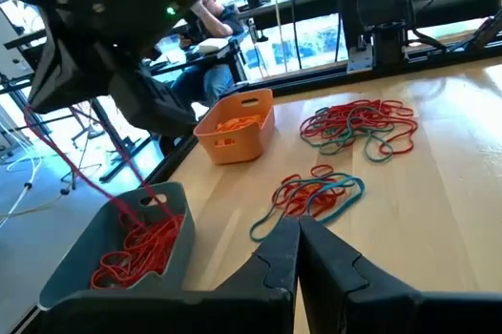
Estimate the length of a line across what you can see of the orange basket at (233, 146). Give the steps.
Actual size ≈ 12.6 cm
Edge pixels: (196, 135), (274, 121)
Size in the image = √((274 - 196)² + (135 - 121)²) = 79 px
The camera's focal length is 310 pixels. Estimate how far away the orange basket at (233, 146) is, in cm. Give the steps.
Distance from the camera = focal length · actual size / size in the image = 310 · 12.6 / 79 = 49.4 cm
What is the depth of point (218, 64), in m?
1.938
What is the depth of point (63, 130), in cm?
348.9
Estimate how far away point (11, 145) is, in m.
3.626
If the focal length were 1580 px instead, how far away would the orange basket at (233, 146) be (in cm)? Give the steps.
Distance from the camera = focal length · actual size / size in the image = 1580 · 12.6 / 79 = 252.0 cm
